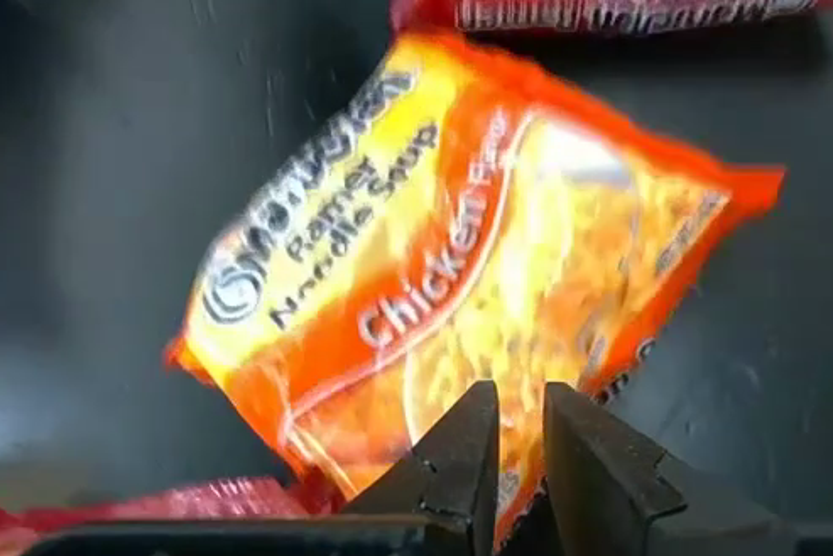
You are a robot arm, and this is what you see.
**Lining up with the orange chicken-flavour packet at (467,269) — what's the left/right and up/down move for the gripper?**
Left by 1.1 centimeters / up by 1.9 centimeters.

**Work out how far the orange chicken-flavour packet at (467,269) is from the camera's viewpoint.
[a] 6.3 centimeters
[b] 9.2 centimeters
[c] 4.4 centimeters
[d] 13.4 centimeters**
d

